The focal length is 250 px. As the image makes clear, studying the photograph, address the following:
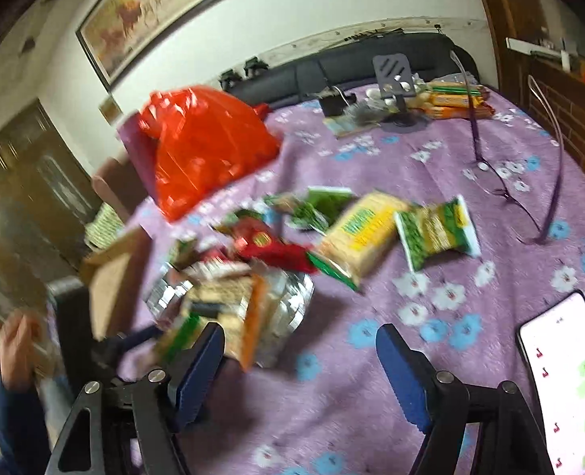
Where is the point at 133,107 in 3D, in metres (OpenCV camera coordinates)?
(-1.526, -1.295, 1.766)

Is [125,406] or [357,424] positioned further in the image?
[357,424]

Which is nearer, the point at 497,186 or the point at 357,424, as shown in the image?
the point at 357,424

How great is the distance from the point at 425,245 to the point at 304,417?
154mm

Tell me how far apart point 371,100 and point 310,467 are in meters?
0.49

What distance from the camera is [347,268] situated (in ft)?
0.64

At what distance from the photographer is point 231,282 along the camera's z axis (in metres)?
0.19

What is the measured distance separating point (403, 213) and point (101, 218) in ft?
7.23

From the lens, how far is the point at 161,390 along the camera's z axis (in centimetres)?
6.1

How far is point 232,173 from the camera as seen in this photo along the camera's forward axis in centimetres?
40.3

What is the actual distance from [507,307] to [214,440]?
9.67 inches

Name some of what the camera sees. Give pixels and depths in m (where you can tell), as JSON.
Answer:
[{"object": "pea packet", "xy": [436, 232], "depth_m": 0.170}, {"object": "yellow cracker pack", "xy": [359, 236], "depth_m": 0.206}, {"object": "lit phone", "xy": [572, 392]}]

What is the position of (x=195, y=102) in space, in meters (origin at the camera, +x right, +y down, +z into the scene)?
(-0.166, -0.235, 0.354)

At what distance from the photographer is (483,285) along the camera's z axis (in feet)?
0.47

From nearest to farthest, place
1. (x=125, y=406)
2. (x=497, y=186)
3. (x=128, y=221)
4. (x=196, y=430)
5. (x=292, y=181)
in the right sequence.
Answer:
1. (x=125, y=406)
2. (x=196, y=430)
3. (x=497, y=186)
4. (x=292, y=181)
5. (x=128, y=221)

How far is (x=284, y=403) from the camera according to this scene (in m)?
0.15

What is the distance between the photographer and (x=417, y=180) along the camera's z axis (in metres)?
0.25

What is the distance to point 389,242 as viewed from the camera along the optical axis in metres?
0.20
